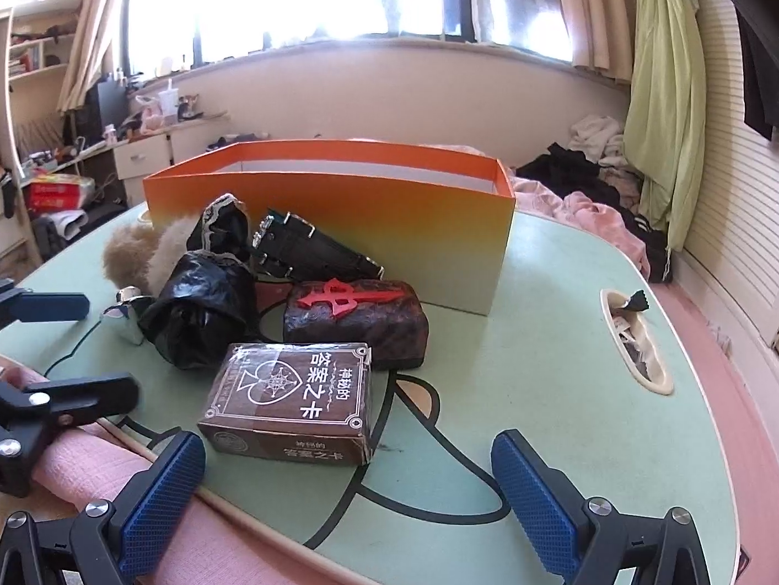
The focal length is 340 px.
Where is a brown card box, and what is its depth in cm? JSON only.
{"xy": [294, 403], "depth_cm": 12.0}
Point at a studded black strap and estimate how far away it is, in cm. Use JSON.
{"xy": [305, 251], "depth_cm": 17.3}
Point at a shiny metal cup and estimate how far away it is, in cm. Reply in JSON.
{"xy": [125, 315], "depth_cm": 17.3}
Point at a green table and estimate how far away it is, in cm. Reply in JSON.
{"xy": [569, 348], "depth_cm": 16.8}
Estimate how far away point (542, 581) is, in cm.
7.8
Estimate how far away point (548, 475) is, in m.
0.078
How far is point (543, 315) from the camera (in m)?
0.195
